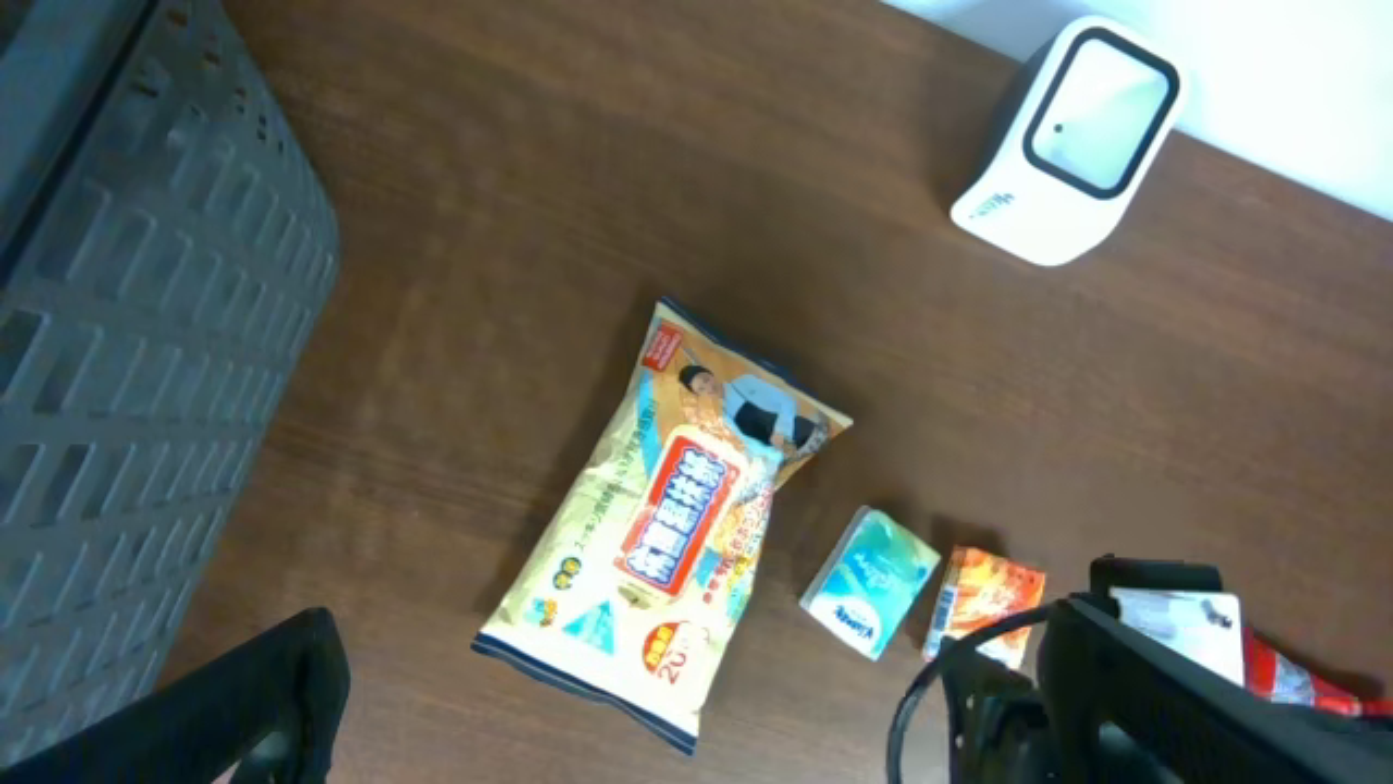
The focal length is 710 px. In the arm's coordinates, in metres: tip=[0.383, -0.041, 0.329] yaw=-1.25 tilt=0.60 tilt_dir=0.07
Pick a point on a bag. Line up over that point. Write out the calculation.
Bag: pixel (621, 608)
Going straight down, the gripper lands at: (606, 520)
Error right in the image ≈ 0.009 m
Error up in the image ≈ -0.049 m
Image right, in the arm's axes = (cos(yaw), sin(yaw)) = (cos(-1.25), sin(-1.25)) = (0.315, -0.949)
Image up, in the arm's axes = (-sin(yaw), cos(yaw)) = (0.949, 0.315)
Move = error right · image right + error up · image up = 0.009 · (0.315, -0.949) + (-0.049) · (0.949, 0.315) = (-0.044, -0.024) m
Goal = tip + move = (0.383, -0.041) + (-0.044, -0.024) = (0.339, -0.065) m
Distance to move = √((-0.044)² + (-0.024)²) = 0.050 m
Lined up already (within 0.02 m)? 0.050 ≥ 0.02, so no
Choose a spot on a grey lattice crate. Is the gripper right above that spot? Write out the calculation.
Grey lattice crate: pixel (170, 240)
Going straight down, the gripper lands at: (606, 520)
Error right in the image ≈ -0.150 m
Error up in the image ≈ 0.098 m
Image right, in the arm's axes = (cos(yaw), sin(yaw)) = (cos(-1.25), sin(-1.25)) = (0.315, -0.949)
Image up, in the arm's axes = (-sin(yaw), cos(yaw)) = (0.949, 0.315)
Move = error right · image right + error up · image up = -0.150 · (0.315, -0.949) + 0.098 · (0.949, 0.315) = (0.046, 0.173) m
Goal = tip + move = (0.383, -0.041) + (0.046, 0.173) = (0.429, 0.132) m
Distance to move = √(0.046² + 0.173²) = 0.179 m
Lined up (within 0.02 m)? 0.179 ≥ 0.02, so no
